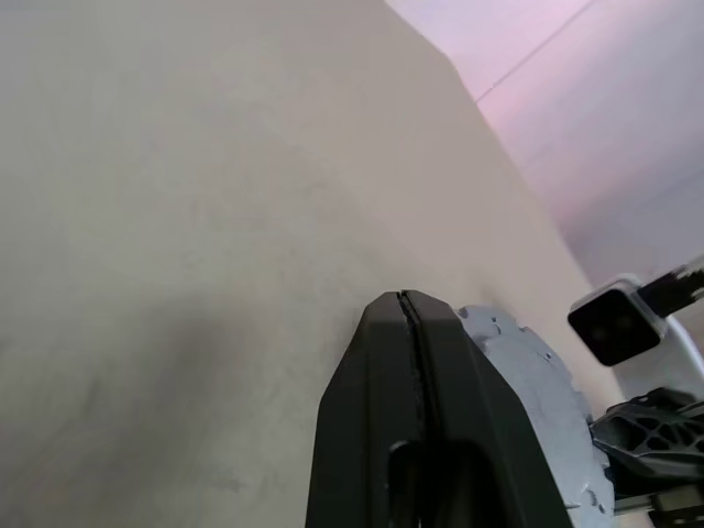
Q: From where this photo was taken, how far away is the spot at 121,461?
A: Roughly 99 mm.
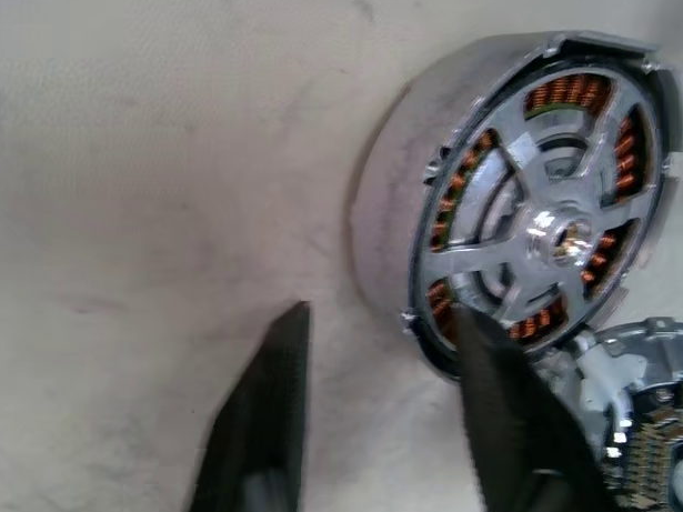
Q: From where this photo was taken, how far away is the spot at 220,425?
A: Roughly 68 mm.
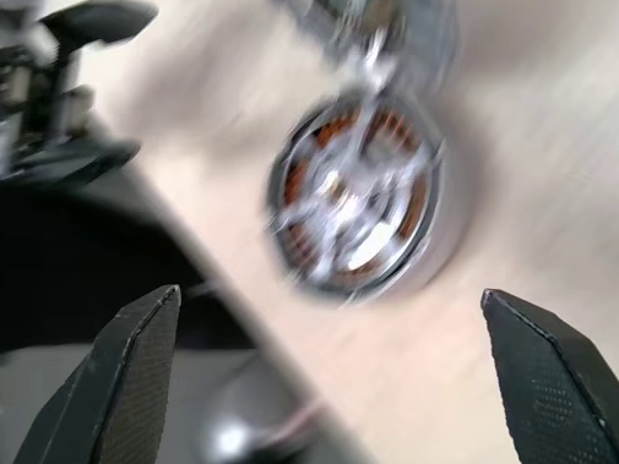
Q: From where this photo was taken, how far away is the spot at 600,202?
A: Roughly 155 mm.
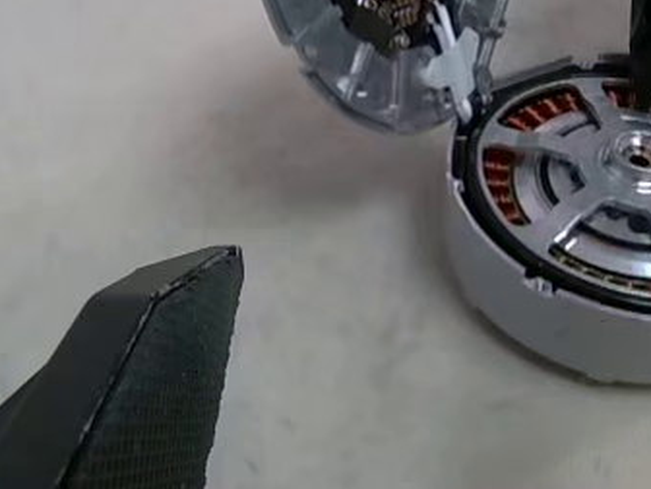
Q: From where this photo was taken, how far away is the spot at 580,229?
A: Roughly 152 mm.
